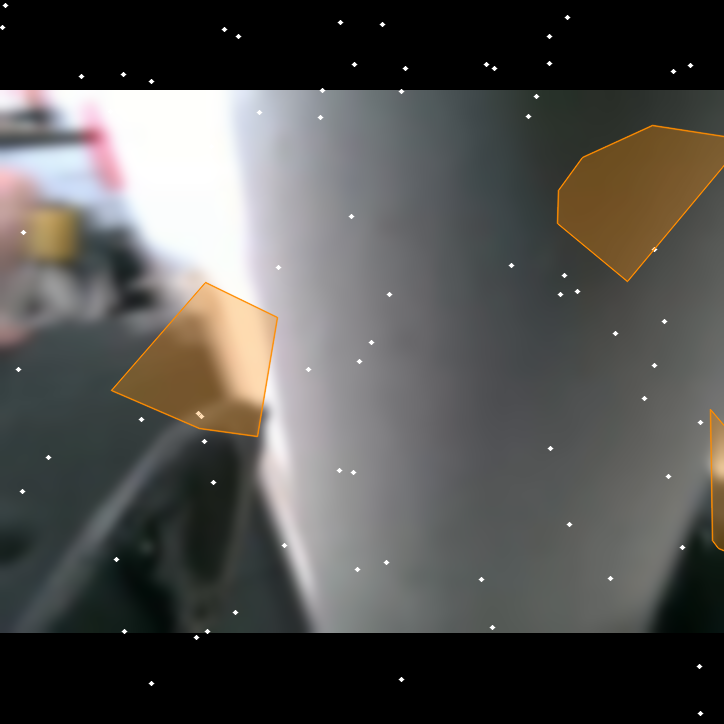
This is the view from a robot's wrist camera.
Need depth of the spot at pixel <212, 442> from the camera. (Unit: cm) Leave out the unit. 7.1
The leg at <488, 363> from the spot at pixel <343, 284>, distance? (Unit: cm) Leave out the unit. 3.6
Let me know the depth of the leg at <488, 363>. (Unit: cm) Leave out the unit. 3.7
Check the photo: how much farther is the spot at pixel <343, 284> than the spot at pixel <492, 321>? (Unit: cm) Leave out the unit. 3.3
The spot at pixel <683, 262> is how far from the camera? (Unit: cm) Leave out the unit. 3.5
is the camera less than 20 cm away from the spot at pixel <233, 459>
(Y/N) Y
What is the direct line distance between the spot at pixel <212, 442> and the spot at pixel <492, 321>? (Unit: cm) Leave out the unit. 5.2
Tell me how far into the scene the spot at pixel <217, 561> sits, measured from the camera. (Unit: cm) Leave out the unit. 6.9
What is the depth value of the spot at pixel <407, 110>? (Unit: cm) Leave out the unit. 3.0
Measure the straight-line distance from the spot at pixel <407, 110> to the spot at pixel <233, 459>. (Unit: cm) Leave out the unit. 6.0
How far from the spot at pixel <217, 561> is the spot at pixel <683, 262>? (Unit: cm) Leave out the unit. 7.0
